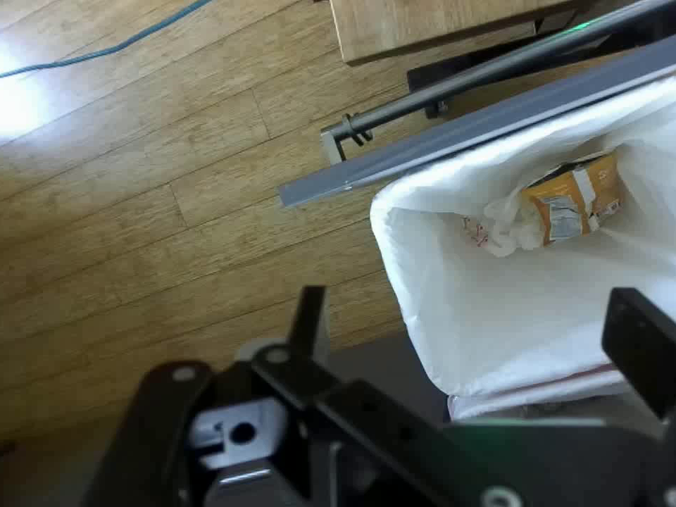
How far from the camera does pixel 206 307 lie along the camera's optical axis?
145.5 centimetres

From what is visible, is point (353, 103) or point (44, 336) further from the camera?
point (44, 336)

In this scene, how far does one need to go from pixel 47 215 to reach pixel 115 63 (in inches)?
19.04

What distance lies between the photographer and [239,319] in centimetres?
143.7

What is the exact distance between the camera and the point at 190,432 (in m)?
0.096

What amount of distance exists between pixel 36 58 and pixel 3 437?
3.983ft

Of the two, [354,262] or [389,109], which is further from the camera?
[354,262]

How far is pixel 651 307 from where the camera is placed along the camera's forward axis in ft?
0.460

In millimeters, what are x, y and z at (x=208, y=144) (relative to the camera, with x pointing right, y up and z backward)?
(-330, 280, -1342)

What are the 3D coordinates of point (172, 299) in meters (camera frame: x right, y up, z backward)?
(-0.462, -0.129, -1.475)

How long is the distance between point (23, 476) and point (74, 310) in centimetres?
45.8

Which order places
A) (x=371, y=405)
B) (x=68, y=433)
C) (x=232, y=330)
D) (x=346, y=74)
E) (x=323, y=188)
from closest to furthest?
(x=371, y=405)
(x=323, y=188)
(x=346, y=74)
(x=232, y=330)
(x=68, y=433)

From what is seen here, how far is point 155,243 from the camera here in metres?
1.448

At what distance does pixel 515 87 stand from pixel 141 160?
3.150ft

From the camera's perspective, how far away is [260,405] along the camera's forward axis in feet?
0.368

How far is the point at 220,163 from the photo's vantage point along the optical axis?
4.415 feet

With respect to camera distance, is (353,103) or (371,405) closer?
(371,405)

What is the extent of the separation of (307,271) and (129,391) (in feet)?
2.285

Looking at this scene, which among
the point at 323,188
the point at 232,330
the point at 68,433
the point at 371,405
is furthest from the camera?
the point at 68,433

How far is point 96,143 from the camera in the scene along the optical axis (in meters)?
1.420

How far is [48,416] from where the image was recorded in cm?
169.2

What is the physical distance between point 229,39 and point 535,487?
1.341m

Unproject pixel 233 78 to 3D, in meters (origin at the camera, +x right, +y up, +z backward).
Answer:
(-0.255, 0.429, -1.285)
